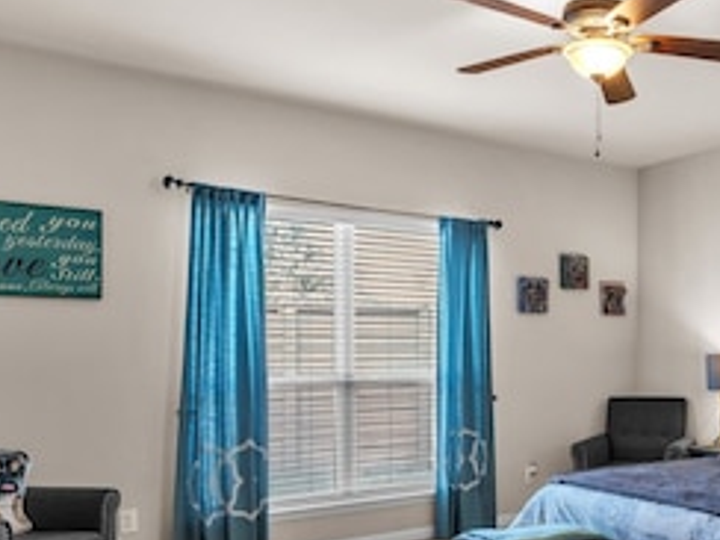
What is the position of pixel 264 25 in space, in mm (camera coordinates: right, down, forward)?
(-360, -1042, 4061)

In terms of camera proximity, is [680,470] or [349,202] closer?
[680,470]

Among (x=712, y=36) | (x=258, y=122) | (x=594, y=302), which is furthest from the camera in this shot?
(x=594, y=302)

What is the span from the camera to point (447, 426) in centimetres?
534

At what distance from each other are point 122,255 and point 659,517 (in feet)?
9.96

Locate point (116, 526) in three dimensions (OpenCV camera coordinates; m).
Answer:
(-1.09, 1.22, 4.20)

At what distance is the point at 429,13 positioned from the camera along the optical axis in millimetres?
3745

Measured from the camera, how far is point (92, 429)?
15.0ft

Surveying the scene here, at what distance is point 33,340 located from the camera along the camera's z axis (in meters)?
4.50

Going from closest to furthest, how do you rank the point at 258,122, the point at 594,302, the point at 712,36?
the point at 712,36 < the point at 258,122 < the point at 594,302

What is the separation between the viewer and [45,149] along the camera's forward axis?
465 cm

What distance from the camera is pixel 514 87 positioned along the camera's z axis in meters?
4.58

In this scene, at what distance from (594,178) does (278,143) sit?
2.37m

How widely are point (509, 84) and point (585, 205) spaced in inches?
71.7

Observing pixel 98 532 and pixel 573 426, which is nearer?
pixel 98 532

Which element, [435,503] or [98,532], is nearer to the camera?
[98,532]

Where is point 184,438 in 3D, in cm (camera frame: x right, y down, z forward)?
(-88, 91, 472)

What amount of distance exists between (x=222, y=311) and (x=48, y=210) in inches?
35.9

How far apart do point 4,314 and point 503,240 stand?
291cm

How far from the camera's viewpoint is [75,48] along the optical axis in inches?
181

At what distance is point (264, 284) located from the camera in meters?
4.99

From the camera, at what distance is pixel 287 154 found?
5159 millimetres

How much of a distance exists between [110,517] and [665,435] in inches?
139
